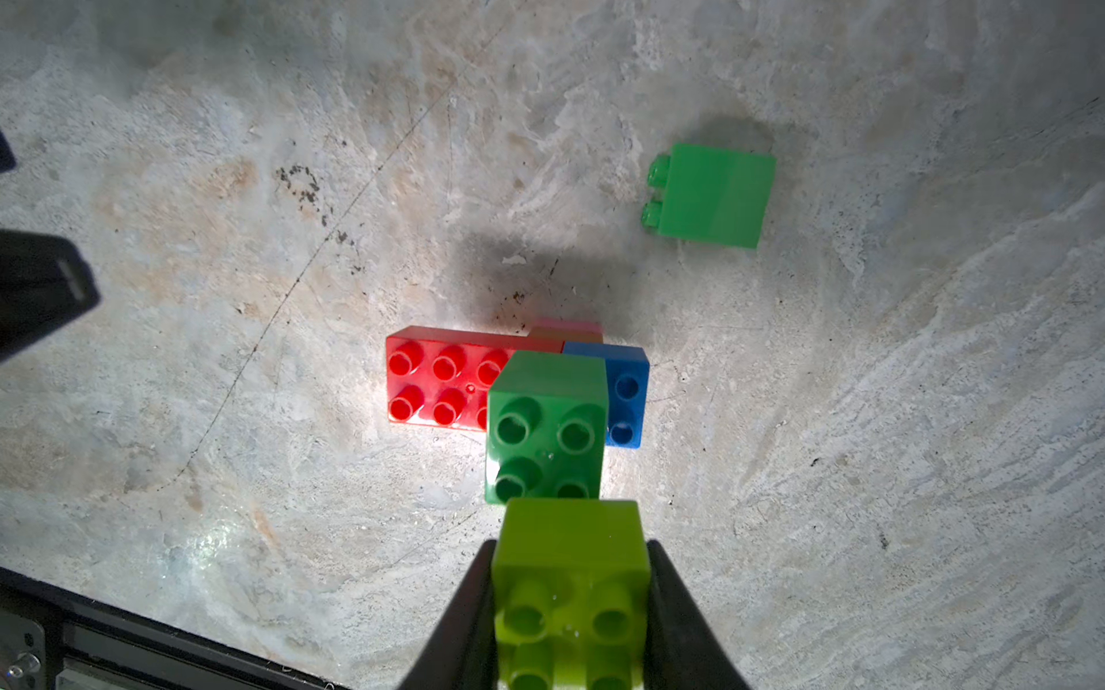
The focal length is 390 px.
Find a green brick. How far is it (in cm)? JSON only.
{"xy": [570, 564], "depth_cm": 7.5}
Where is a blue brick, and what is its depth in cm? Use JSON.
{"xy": [627, 363], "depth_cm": 13.6}
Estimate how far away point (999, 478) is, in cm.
19.8
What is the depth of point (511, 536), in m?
0.081
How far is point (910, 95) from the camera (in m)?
0.164
